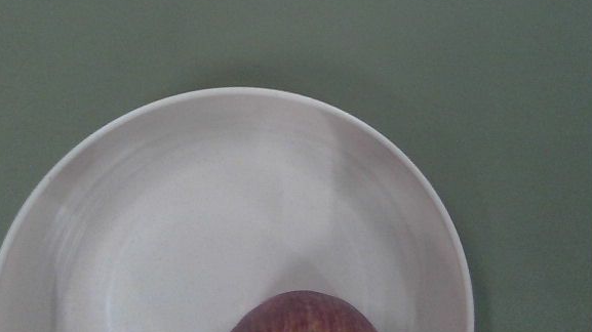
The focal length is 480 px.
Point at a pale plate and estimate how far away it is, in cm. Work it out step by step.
Location: (221, 201)
Edge pixels: (17, 216), (448, 216)
Apparent size = 448 − 17 = 431 px
Real size ≈ 18.0 cm
Distance from the camera = focal length × real size / apparent size = 480 × 18.0 / 431 = 20.0 cm
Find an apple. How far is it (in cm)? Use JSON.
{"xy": [303, 323], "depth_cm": 19.0}
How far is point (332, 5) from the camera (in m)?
0.233
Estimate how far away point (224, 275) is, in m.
0.220
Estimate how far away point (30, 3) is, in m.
0.223
